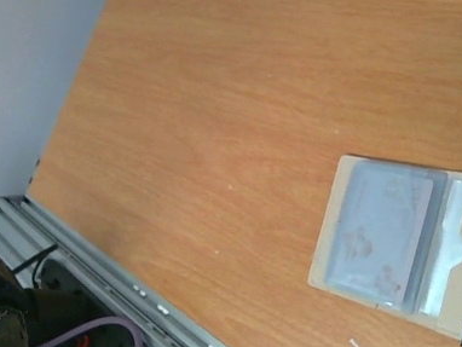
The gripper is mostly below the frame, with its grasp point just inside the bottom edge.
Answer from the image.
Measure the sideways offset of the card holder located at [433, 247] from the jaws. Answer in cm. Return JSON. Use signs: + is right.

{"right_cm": 12.3}

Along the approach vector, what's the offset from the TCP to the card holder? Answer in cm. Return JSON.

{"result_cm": 18.6}

